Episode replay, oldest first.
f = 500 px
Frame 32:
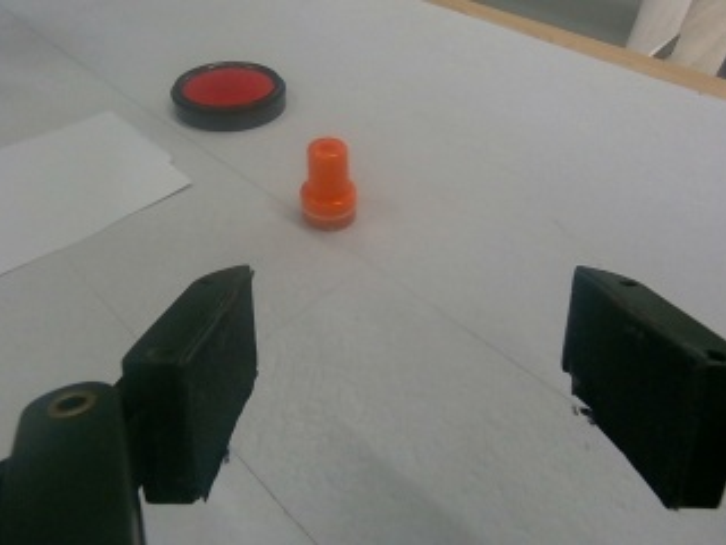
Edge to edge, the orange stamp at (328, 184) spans 21 mm.
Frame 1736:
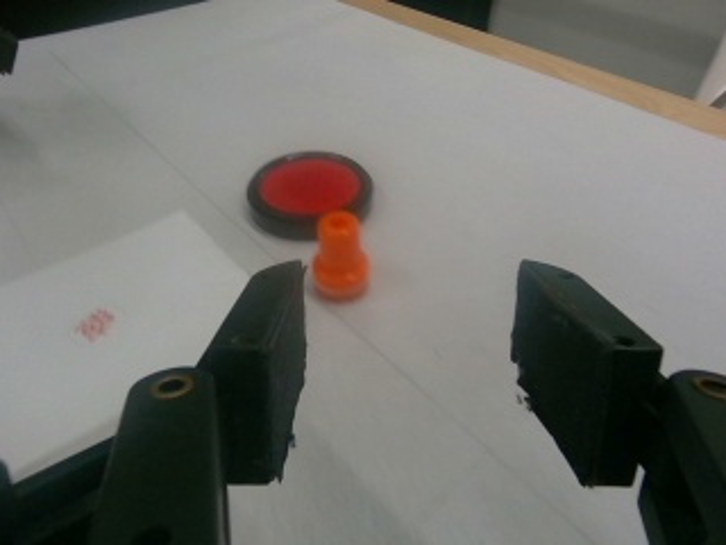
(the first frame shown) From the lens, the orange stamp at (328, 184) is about 217 mm away.
